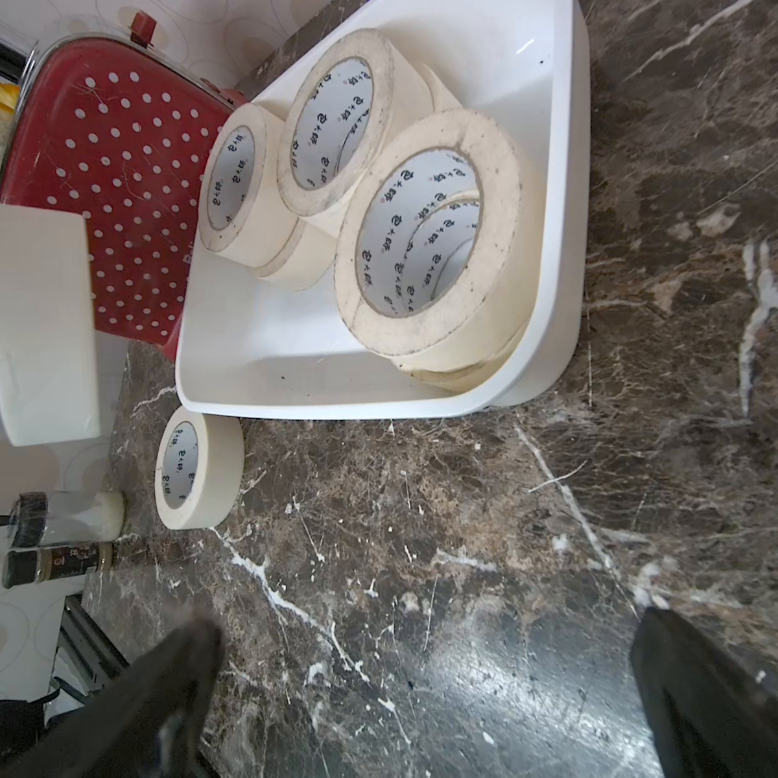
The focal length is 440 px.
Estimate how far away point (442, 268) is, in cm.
29.5
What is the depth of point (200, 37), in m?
0.57
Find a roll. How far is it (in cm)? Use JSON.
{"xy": [318, 163], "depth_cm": 31.6}
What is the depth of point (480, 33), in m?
0.28
